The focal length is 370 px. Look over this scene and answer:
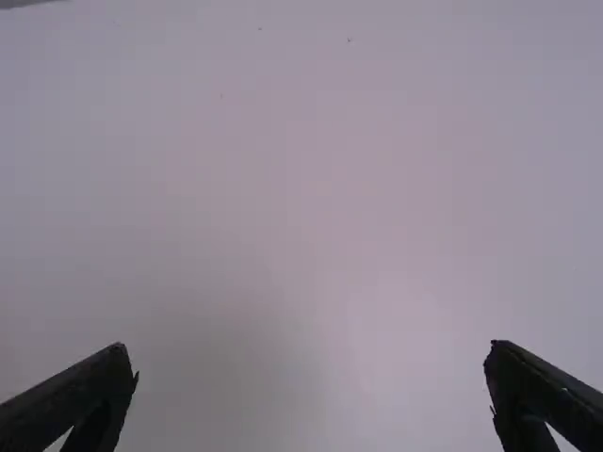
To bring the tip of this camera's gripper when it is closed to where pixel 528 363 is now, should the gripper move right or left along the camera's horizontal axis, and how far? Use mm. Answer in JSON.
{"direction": "right", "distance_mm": 47}

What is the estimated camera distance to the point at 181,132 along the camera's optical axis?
262 mm

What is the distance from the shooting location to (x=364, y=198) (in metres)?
0.26

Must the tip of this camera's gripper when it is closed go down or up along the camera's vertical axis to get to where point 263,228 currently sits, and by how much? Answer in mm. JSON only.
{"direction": "up", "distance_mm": 35}

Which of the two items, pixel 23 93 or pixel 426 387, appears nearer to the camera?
pixel 426 387

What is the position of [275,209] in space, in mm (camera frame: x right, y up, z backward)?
(-24, 14, -255)

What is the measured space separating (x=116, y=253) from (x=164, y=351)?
0.07m

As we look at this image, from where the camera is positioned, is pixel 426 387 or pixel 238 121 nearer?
pixel 426 387

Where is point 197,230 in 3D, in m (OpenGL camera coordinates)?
(-0.075, 0.000, -0.245)

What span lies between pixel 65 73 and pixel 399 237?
268 millimetres

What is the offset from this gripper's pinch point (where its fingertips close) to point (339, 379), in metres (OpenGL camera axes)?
(0.018, -0.060, -0.136)

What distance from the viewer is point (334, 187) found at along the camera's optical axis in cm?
26.4

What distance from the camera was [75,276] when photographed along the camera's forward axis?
0.23 meters

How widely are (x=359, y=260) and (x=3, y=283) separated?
0.22 m

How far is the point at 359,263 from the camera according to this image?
25.1 centimetres

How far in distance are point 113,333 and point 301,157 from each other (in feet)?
0.55

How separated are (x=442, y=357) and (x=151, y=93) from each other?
0.28 m

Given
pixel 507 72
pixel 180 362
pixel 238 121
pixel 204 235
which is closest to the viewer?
pixel 180 362

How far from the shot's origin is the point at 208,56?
281 mm

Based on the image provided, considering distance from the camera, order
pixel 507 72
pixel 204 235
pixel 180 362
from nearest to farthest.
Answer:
pixel 180 362, pixel 204 235, pixel 507 72

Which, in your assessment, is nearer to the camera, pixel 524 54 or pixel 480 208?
pixel 480 208

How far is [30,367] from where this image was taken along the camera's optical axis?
213mm

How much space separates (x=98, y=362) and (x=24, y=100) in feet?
0.86

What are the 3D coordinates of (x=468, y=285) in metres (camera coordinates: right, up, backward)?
(0.111, -0.039, -0.256)

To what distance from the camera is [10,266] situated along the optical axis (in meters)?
0.23

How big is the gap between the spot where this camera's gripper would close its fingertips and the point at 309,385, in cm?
14.7

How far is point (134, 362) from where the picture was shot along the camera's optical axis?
0.722 ft
